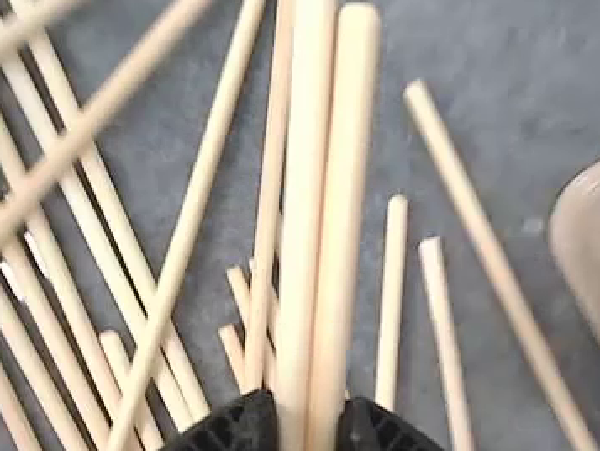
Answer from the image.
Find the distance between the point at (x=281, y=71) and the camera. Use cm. 21.7
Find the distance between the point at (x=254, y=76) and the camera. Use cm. 21.8
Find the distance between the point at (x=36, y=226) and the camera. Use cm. 22.0
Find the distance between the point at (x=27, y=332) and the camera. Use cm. 22.3
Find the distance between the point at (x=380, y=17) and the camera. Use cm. 21.7
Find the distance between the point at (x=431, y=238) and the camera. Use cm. 22.2
